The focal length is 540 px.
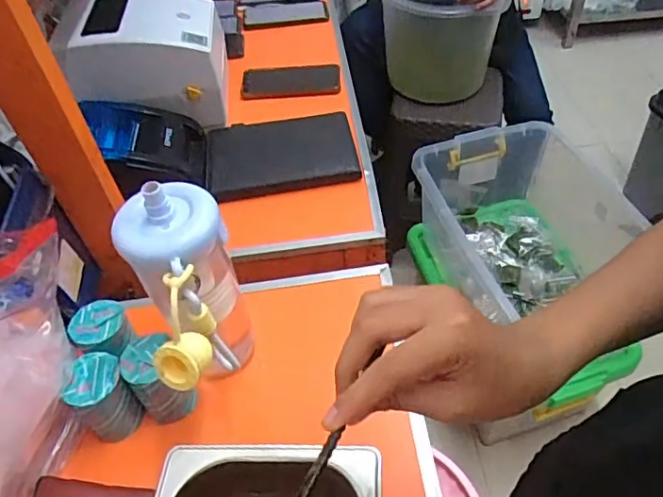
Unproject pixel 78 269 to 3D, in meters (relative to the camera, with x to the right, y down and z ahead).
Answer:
(-0.282, 0.022, 0.621)

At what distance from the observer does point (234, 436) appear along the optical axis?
55.4 cm

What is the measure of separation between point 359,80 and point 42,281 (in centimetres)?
97.8

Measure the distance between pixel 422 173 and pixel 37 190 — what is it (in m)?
0.83

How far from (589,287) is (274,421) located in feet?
1.13

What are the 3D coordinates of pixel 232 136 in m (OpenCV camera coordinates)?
(-0.145, -0.166, 0.795)

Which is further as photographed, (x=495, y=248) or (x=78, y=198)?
(x=495, y=248)

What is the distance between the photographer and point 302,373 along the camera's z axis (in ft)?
1.91

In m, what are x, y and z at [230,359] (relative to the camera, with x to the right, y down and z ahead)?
(-0.088, 0.097, 0.482)

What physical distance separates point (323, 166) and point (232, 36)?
0.42 m

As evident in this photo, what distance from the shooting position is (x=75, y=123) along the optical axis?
0.52 meters

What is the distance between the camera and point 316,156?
0.75m

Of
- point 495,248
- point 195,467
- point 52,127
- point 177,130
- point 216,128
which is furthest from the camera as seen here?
point 495,248

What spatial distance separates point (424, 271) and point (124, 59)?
0.87 metres

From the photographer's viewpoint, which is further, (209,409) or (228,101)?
(228,101)

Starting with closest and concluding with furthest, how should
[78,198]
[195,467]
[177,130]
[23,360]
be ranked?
[195,467] < [23,360] < [78,198] < [177,130]

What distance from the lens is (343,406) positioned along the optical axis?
26.2 cm

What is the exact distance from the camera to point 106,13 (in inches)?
32.08

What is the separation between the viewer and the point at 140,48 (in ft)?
2.39

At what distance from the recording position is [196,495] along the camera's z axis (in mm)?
409

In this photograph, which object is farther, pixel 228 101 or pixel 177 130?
pixel 228 101

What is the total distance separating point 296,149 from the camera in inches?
30.12

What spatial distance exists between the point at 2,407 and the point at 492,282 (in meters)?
0.98
